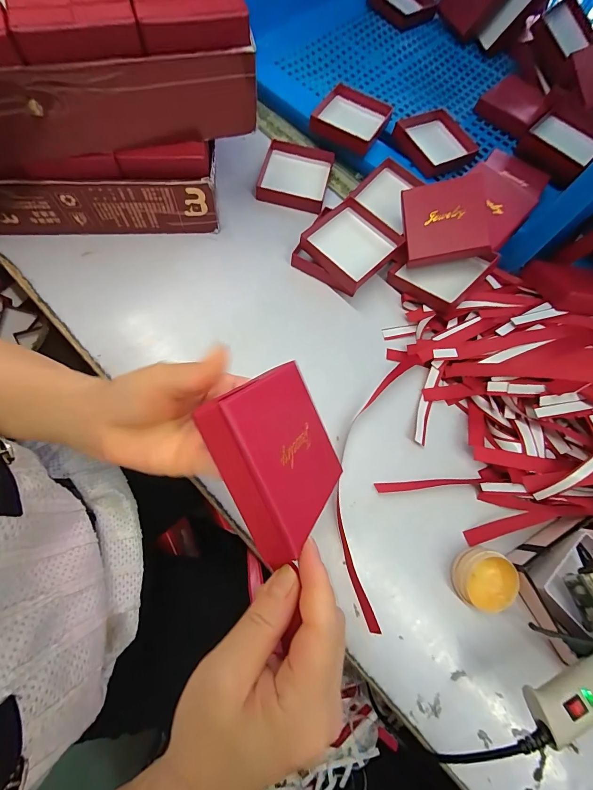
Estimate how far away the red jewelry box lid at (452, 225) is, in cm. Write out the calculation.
Opposite edges: (403, 227), (487, 213)
True span ≈ 9.9 cm
Span in the image = √((487 - 403)² + (227 - 213)²) = 85 px
Focal length ≈ 330 px
Depth = focal length · true span / span in the image = 330 · 9.9 / 85 = 38.4 cm
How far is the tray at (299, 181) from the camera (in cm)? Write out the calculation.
Opposite edges: (260, 169), (327, 185)
True span ≈ 9.6 cm
Span in the image = √((327 - 260)² + (185 - 169)²) = 69 px
Depth = focal length · true span / span in the image = 330 · 9.6 / 69 = 45.9 cm
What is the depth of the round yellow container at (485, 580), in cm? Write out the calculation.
Opposite edges: (450, 579), (520, 579)
True span ≈ 6.5 cm
Span in the image = 520 - 450 = 70 px
Depth = focal length · true span / span in the image = 330 · 6.5 / 70 = 30.6 cm
